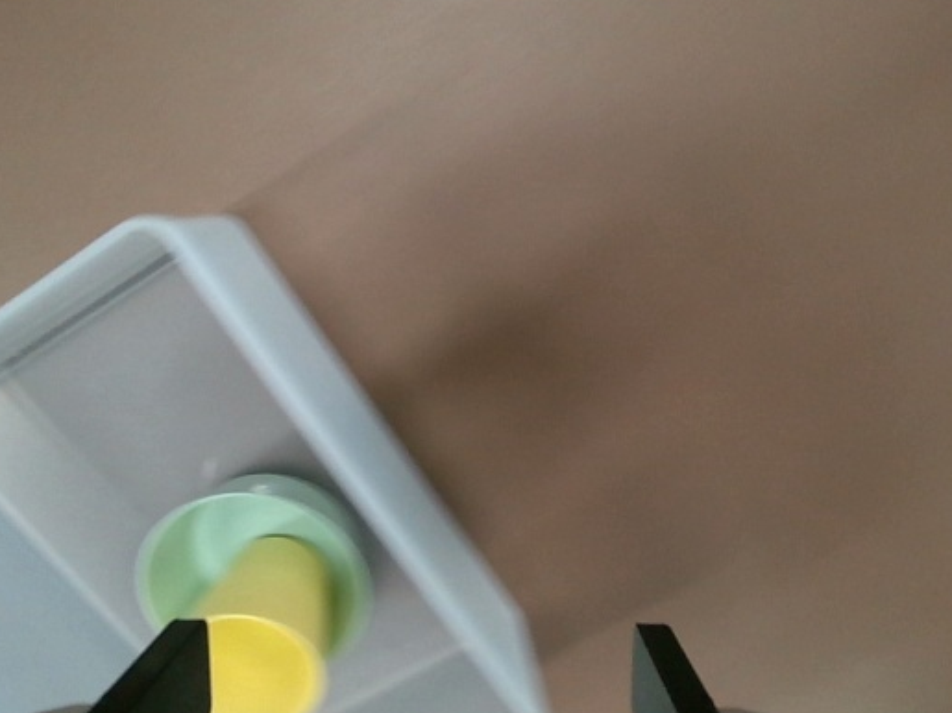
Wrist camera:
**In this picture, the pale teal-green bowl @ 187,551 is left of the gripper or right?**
Left.

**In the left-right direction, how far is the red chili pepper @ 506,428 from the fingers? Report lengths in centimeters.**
No red chili pepper in this image.

